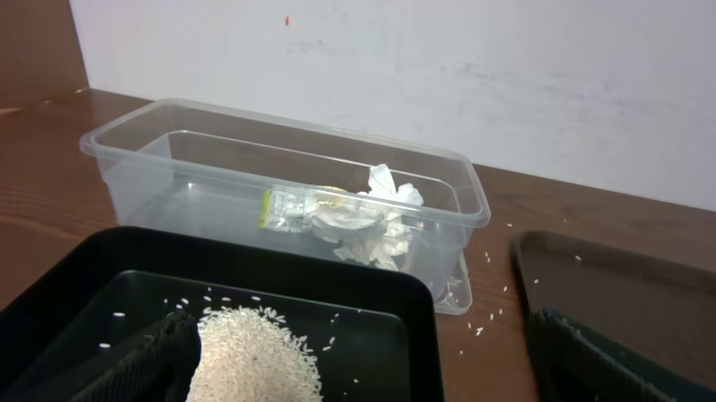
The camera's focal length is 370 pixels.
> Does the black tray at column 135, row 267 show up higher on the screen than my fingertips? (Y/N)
Y.
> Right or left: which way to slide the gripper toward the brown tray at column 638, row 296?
Right.
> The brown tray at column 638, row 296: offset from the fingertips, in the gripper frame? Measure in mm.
Right: 293 mm, then down: 185 mm, then forward: 226 mm.
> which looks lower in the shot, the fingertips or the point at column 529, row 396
The point at column 529, row 396.
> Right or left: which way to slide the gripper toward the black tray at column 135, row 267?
Left.
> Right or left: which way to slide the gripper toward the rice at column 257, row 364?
Left.
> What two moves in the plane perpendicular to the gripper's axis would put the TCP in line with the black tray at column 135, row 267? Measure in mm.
Left: 187 mm, then down: 110 mm.
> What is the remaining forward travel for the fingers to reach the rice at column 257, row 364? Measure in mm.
104 mm.
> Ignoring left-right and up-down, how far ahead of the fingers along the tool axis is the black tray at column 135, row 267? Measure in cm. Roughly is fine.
17 cm.
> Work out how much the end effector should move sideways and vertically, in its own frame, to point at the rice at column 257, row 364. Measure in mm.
Left: 70 mm, then down: 140 mm.
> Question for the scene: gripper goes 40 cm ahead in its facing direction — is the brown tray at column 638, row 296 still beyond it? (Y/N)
N.
